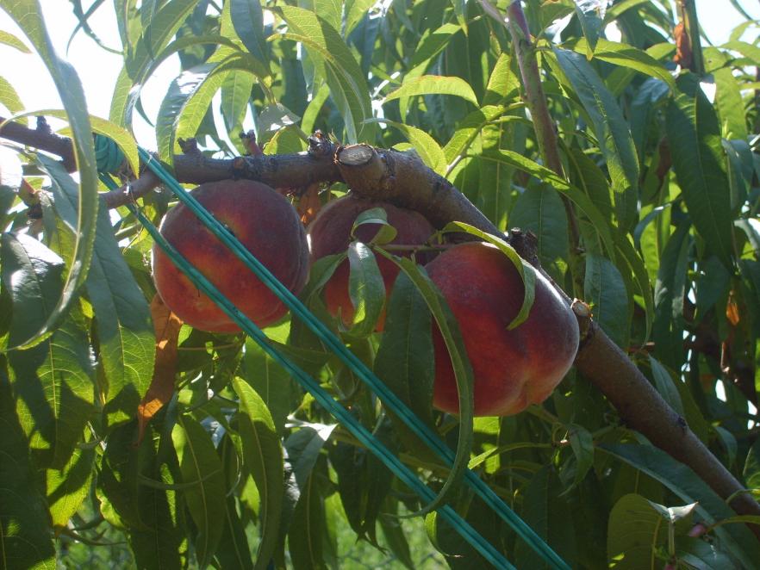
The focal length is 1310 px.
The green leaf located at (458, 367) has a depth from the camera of 0.53 meters.
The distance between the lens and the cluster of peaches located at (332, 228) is 0.61 meters.
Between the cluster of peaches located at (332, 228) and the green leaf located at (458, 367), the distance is 0.11 meters.
